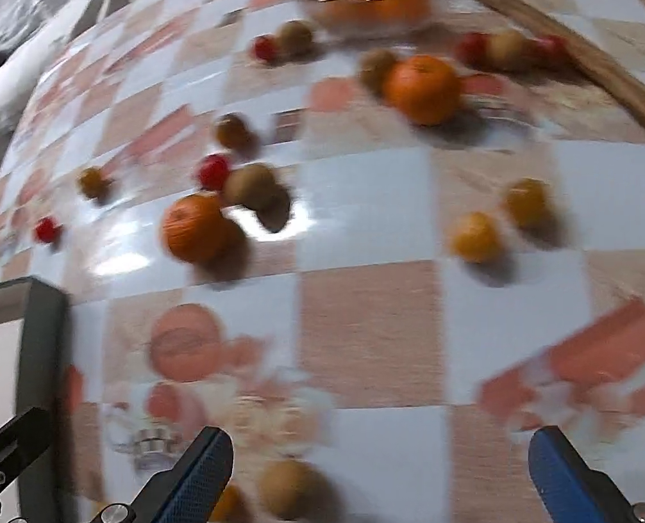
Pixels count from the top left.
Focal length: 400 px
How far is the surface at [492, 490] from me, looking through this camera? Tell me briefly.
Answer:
The camera is 12.7cm from the surface at [492, 490].
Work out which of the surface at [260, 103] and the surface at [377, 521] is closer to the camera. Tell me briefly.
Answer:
The surface at [377, 521] is closer to the camera.
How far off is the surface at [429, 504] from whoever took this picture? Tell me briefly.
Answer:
The depth is 13.3cm.
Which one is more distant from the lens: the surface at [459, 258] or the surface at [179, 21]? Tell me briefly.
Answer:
The farther one is the surface at [179, 21].
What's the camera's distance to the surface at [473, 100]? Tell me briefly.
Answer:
About 19.5cm from the camera.
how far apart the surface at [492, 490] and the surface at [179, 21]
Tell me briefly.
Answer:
They're about 46.3cm apart.
